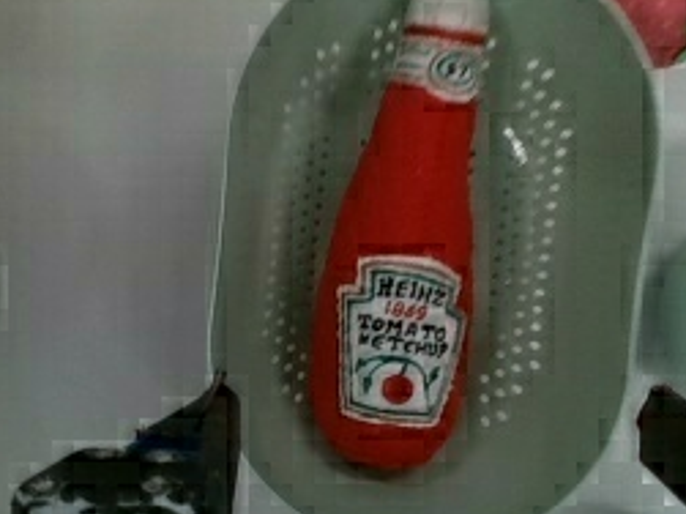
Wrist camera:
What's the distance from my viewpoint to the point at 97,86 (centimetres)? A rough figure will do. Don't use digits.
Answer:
Thirty-eight centimetres
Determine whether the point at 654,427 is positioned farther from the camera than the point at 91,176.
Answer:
No
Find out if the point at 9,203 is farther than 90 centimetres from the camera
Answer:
No
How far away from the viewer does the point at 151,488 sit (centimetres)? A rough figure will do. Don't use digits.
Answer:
Eleven centimetres
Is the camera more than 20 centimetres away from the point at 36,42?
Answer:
Yes
